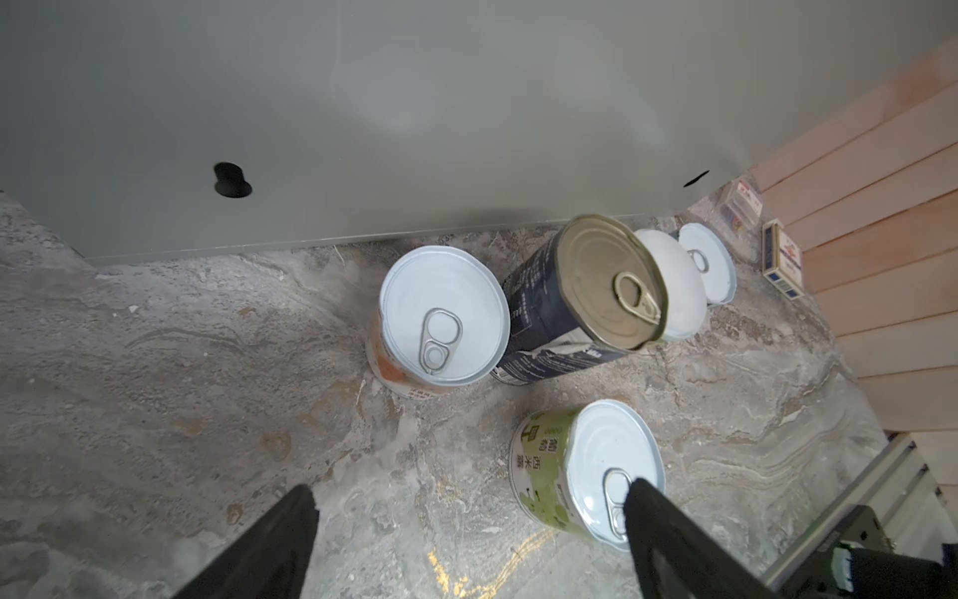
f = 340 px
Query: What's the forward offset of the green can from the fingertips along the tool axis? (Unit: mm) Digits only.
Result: 75
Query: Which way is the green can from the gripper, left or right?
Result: right
